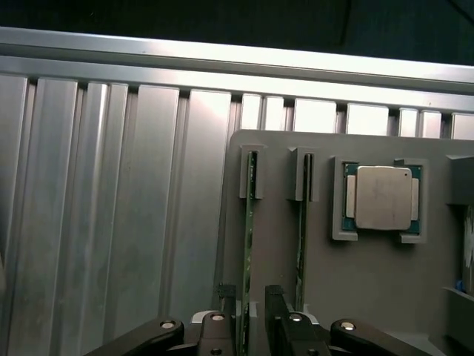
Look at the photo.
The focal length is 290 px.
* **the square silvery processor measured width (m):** 0.038
